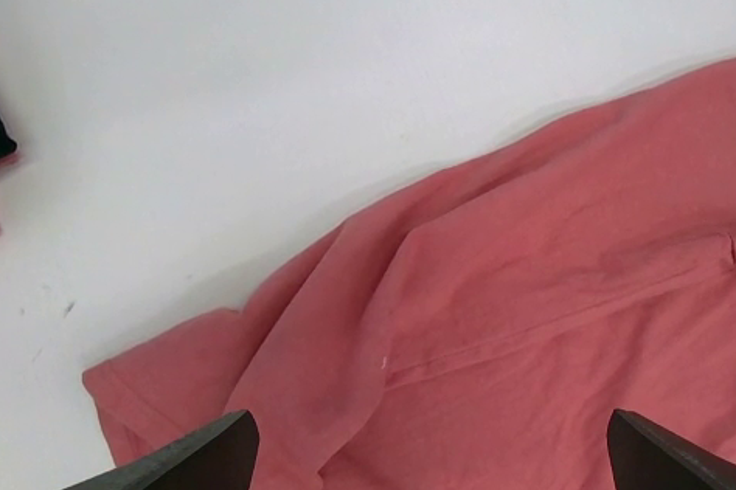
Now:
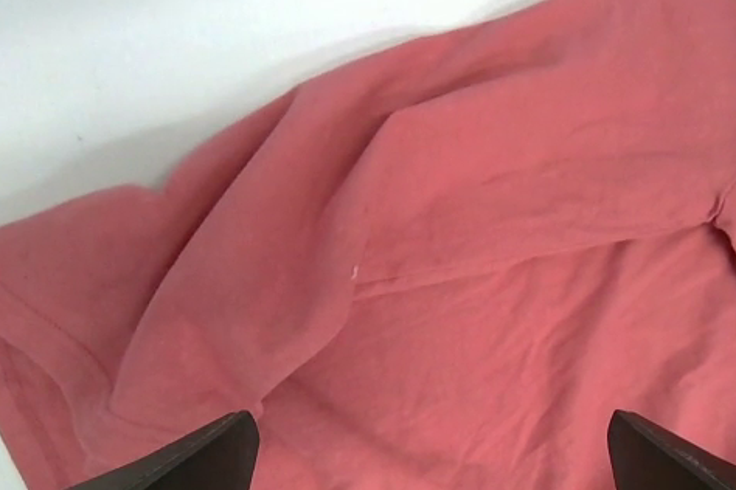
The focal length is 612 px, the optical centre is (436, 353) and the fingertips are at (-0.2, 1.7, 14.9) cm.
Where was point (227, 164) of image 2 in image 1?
[289, 287]
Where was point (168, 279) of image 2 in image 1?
[243, 379]
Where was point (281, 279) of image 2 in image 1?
[328, 373]
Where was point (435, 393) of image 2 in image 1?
[477, 466]
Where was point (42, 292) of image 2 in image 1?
[159, 394]
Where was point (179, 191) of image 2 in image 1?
[254, 310]
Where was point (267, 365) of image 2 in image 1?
[318, 444]
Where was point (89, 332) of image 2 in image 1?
[191, 424]
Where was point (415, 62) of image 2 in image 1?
[437, 189]
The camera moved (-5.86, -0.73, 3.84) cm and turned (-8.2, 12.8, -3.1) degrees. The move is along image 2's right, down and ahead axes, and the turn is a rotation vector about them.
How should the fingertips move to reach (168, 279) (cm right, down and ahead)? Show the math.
Same point in image 1: (243, 379)
Lens distortion: small
With the camera's turn undone = (243, 379) rotated by (8.2, -12.8, 3.1) degrees = (78, 273)
Shift in x = 78 - 168 = -90 px
Pixels from centre = 78 - 436 = -358 px
Depth = (focal length * move right - pixels from centre * move ahead) / shift = (612 * (-5.86) - (-358) * 3.84) / (-90) = (-3586.32 - (-1374.72)) / (-90) = -2211.6 / (-90) = 24.6 cm
Right of the camera = (x - centre x) * depth / focal length = (168 - 436) * 24.6 / 612 = -10.8 cm
Down from the camera = (y - centre y) * depth / focal length = (279 - 353) * 24.6 / 612 = -3.0 cm
From the fingertips = (right, down, depth) - fingertips = (-10.8, -3.0, 24.6) - (-0.2, 1.7, 14.9) = (-10.6, -4.7, 9.7) cm
Is that point where the fingertips would close? no
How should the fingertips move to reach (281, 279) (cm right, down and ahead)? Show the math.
Same point in image 1: (328, 373)
Lens distortion: small
With the camera's turn undone = (328, 373) rotated by (8.2, -12.8, 3.1) degrees = (179, 273)
Shift in x = 179 - 281 = -102 px
Pixels from centre = 179 - 436 = -257 px
Depth = (focal length * move right - pixels from centre * move ahead) / shift = (612 * (-5.86) - (-257) * 3.84) / (-102) = (-3586.32 - (-986.88)) / (-102) = -2599.44 / (-102) = 25.5 cm
Right of the camera = (x - centre x) * depth / focal length = (281 - 436) * 25.5 / 612 = -6.5 cm
Down from the camera = (y - centre y) * depth / focal length = (279 - 353) * 25.5 / 612 = -3.1 cm
From the fingertips = (right, down, depth) - fingertips = (-6.5, -3.1, 25.5) - (-0.2, 1.7, 14.9) = (-6.3, -4.8, 10.6) cm
Is that point where the fingertips would close? no
